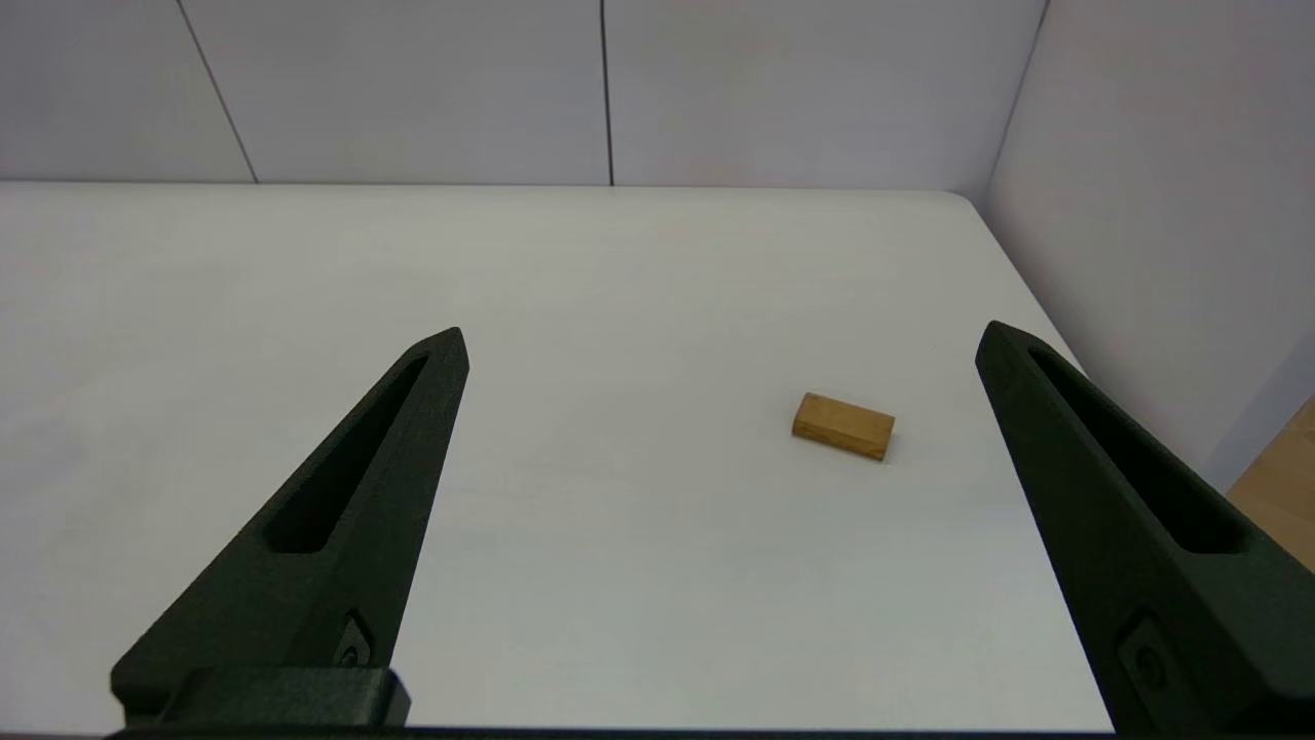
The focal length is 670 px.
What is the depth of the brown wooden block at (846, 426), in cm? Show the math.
Physical span ≈ 5.8 cm
Endpoints: (797, 412), (889, 439)
Apparent span = √((889 - 797)² + (439 - 412)²) = 96 px
Depth = focal length · physical span / apparent span = 670 · 5.8 / 96 = 40.5 cm
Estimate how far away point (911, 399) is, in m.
0.451
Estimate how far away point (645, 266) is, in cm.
59.6
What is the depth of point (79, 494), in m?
0.402
